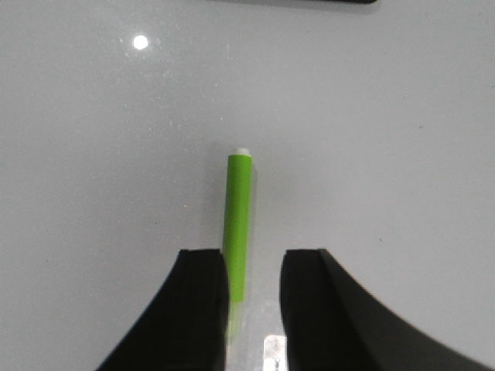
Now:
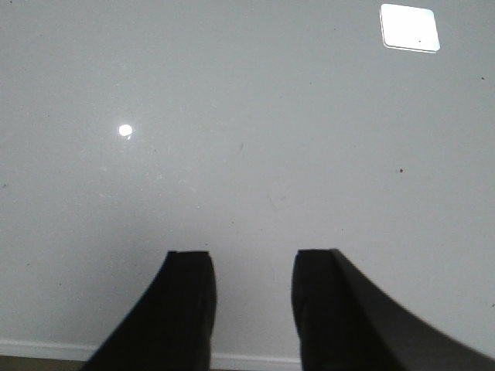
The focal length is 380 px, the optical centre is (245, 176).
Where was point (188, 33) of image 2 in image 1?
[186, 155]
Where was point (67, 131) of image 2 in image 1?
[22, 358]
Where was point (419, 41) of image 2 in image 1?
out of view
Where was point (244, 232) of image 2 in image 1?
out of view
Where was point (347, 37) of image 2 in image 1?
[442, 140]
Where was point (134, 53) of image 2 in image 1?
[106, 204]
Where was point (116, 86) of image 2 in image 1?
[83, 270]
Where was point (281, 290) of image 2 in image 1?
out of view
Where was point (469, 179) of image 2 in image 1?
out of view
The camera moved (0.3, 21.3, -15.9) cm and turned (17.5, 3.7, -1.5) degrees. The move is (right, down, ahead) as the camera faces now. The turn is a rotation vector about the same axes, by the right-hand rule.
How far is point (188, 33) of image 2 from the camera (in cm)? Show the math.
Same point in image 1: (186, 155)
Lens distortion: small
With the camera's turn undone = (186, 155) rotated by (-17.5, -3.7, 1.5) degrees = (157, 272)
Disparity in y = 272 − 33 = 239 px
Pixels from centre = 272 − 176 = 96 px
Depth = (focal length × move down − pixels from centre × move ahead) ÷ disparity = (380 × 21.3 − 96 × (-15.9)) ÷ 239 = (8094 − (-1526.4)) ÷ 239 = 9620.4 ÷ 239 = 40.3 cm
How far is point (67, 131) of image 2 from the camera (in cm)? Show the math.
Same point in image 1: (22, 358)
Lens distortion: small
With the camera's turn undone = (22, 358) rotated by (-17.5, -3.7, 1.5) degrees = (-80, 538)
Disparity in y = 538 − 131 = 407 px
Pixels from centre = 538 − 176 = 362 px
Depth = (focal length × move down − pixels from centre × move ahead) ÷ disparity = (380 × 21.3 − 362 × (-15.9)) ÷ 407 = (8094 − (-5755.8)) ÷ 407 = 13849.8 ÷ 407 = 34.0 cm
